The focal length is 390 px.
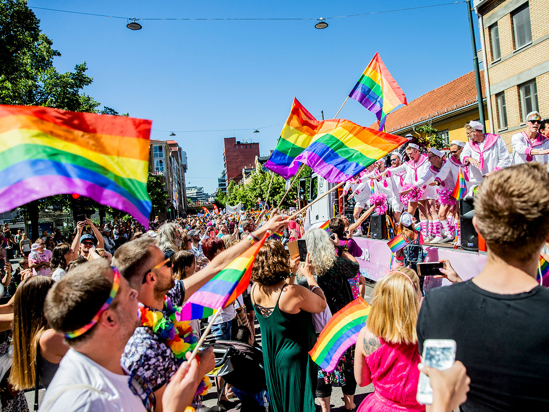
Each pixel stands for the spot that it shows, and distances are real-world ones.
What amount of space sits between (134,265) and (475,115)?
2395 cm

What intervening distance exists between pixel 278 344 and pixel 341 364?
0.95 metres

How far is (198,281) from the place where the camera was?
116 inches

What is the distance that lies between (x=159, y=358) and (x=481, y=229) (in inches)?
69.2

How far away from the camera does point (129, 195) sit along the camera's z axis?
2219 millimetres

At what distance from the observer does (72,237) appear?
24.7 m

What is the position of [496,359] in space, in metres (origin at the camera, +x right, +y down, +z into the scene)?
(0.80, 0.55, 1.37)

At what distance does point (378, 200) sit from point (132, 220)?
3451cm

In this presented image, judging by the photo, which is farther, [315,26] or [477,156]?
[315,26]

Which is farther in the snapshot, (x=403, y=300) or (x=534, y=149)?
(x=534, y=149)

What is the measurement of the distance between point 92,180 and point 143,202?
0.30 m

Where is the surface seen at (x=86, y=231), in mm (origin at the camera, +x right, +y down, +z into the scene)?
(-4530, 622, 9470)

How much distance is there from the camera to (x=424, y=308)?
5.16 ft

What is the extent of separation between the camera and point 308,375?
10.6ft

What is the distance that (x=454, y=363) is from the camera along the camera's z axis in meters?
1.28

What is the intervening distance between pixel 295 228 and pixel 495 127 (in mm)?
12464

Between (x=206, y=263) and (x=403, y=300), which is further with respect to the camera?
(x=206, y=263)

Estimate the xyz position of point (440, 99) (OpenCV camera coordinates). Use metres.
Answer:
(11.44, -7.34, 26.24)

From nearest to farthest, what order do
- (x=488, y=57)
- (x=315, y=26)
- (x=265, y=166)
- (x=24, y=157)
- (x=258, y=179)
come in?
(x=24, y=157)
(x=265, y=166)
(x=315, y=26)
(x=488, y=57)
(x=258, y=179)

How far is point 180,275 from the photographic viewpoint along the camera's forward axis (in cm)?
435

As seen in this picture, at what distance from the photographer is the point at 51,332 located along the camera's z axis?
2.80 meters

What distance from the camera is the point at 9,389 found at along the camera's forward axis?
3019 millimetres

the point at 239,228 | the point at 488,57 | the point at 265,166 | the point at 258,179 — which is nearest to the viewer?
the point at 265,166
